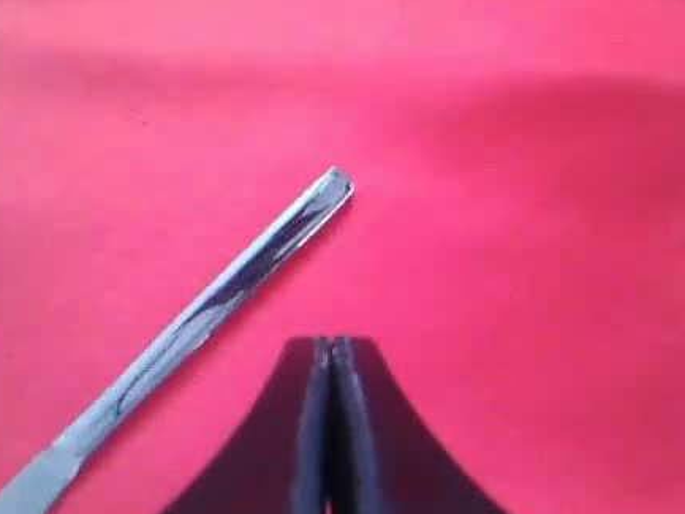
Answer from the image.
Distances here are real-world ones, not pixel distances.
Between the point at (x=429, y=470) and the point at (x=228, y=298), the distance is 0.14 metres.
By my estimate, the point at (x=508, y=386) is 0.23 metres from the camera.
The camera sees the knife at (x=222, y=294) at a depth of 0.22 metres.
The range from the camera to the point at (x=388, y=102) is 0.21 metres.
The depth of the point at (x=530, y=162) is 0.22 metres.
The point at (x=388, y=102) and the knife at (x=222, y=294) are 0.07 metres apart.
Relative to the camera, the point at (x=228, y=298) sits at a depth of 0.22 metres.
